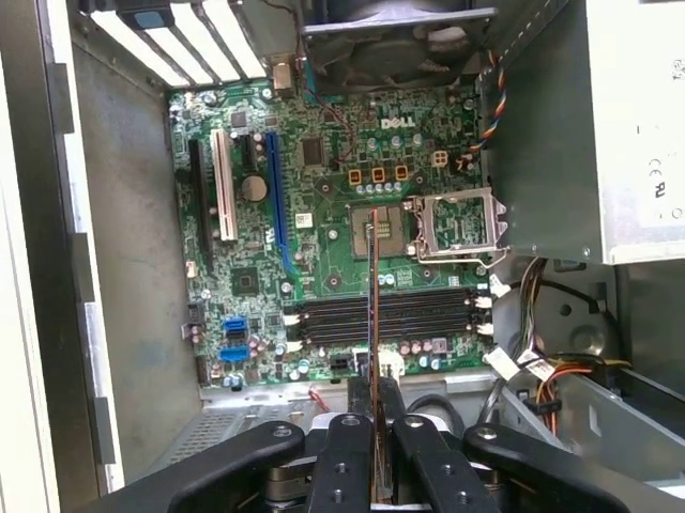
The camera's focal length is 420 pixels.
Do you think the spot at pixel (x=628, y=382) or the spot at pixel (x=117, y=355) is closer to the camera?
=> The spot at pixel (x=117, y=355)
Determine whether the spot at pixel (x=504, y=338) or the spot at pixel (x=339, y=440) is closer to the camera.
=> The spot at pixel (x=339, y=440)
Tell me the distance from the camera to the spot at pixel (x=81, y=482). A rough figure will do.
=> Around 196 mm
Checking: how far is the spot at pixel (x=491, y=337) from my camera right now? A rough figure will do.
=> Around 338 mm
